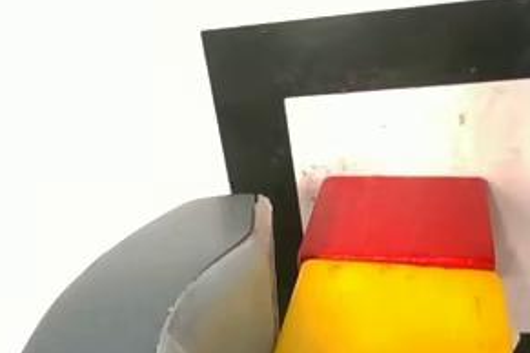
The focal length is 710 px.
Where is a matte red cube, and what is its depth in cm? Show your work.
Location: (376, 219)
Endpoints: (311, 217), (490, 224)
Apparent size = √((490 − 311)² + (224 − 217)²) = 179 px
True size ≈ 3.8 cm
Depth = focal length × true size ÷ apparent size = 710 × 3.8 ÷ 179 = 15.1 cm
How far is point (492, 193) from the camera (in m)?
0.173
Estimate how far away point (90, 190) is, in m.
0.198
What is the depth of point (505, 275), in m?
0.185
